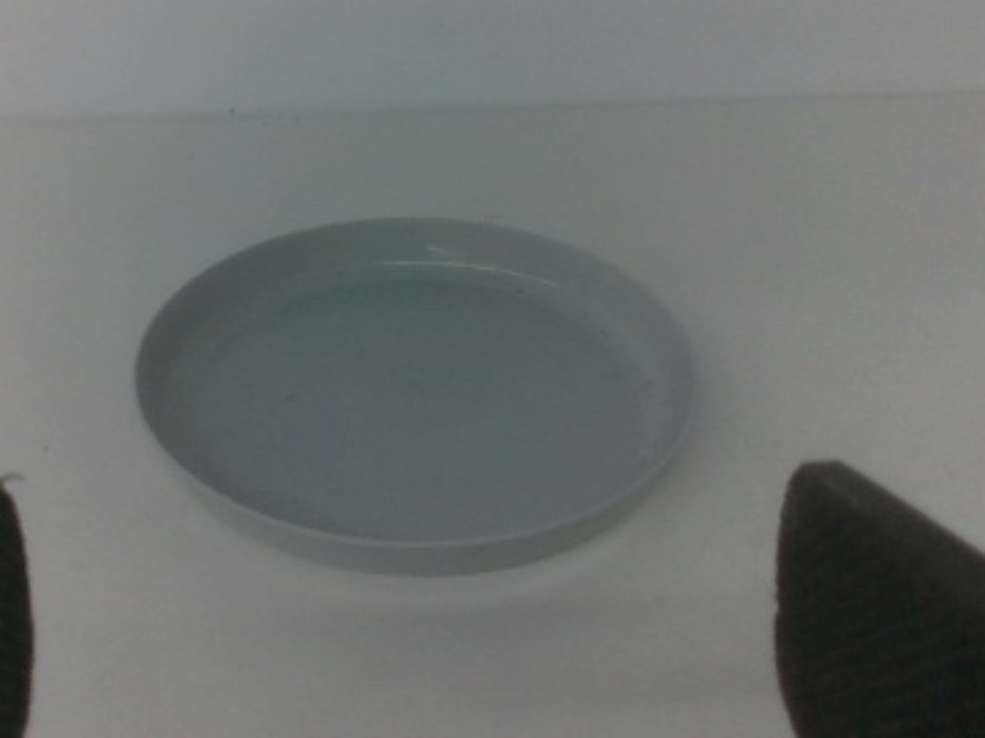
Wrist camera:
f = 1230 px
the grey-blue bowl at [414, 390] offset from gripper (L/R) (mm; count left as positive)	-14
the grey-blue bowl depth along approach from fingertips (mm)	274
